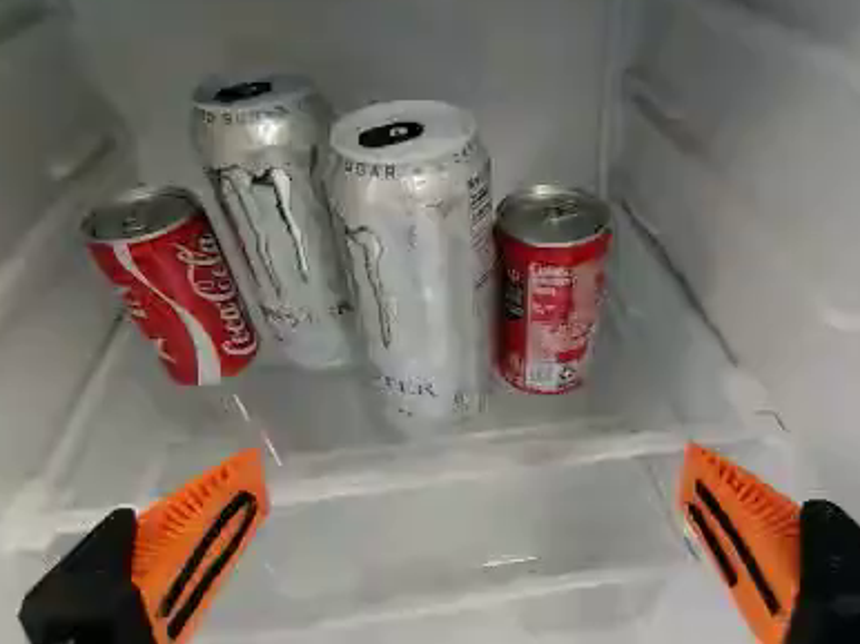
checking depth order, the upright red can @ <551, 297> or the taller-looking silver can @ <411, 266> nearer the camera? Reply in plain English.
The taller-looking silver can is nearer the lens.

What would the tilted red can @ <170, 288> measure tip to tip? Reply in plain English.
Maybe 11.2 centimeters.

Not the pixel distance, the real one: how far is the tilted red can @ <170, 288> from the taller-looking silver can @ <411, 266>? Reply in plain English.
Somewhere around 14.6 centimeters.

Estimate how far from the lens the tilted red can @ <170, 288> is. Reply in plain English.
Its depth is about 27.2 centimeters.

